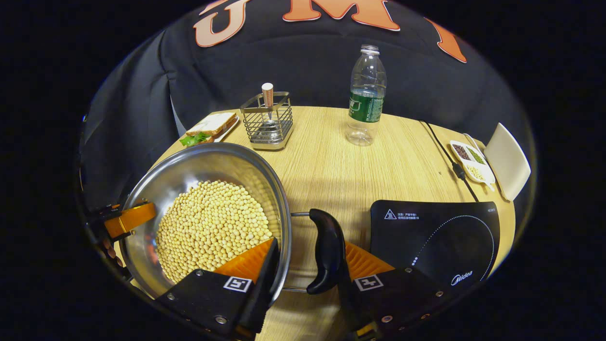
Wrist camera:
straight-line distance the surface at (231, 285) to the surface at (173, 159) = 23 cm
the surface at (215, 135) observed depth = 38 cm
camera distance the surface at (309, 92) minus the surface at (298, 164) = 25 cm
